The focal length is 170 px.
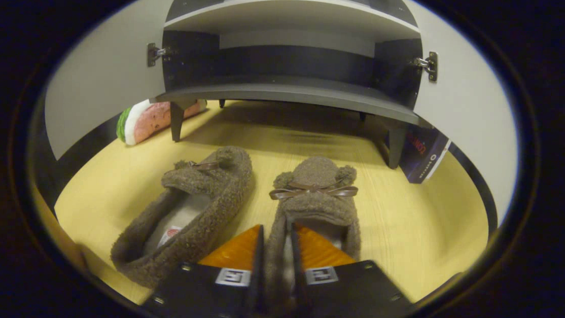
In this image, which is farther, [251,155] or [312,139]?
[312,139]

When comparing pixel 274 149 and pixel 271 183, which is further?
pixel 274 149

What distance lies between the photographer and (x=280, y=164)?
25.9 centimetres

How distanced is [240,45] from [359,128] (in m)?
0.444

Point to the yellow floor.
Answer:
(422, 227)

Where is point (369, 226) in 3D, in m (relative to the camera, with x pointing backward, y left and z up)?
(-0.164, -0.109, -0.095)

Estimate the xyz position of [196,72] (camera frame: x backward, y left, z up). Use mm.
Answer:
(-318, 220, 257)

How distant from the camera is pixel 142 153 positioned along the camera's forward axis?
0.909 feet

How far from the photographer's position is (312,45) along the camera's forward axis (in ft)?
1.148

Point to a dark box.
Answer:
(422,154)

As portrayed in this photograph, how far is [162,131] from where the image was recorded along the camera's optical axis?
36.0 centimetres

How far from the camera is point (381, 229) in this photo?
159mm

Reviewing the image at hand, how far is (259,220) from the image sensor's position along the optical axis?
0.575ft

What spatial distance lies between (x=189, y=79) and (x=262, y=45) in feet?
0.785

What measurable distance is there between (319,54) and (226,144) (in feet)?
1.264

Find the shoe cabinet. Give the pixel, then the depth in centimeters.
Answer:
(285, 93), 20.8 centimeters

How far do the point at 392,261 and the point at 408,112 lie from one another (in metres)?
0.237

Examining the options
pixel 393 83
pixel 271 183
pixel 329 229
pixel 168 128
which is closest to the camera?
pixel 329 229

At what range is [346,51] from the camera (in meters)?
0.342

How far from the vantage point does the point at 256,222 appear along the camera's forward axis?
0.173 m
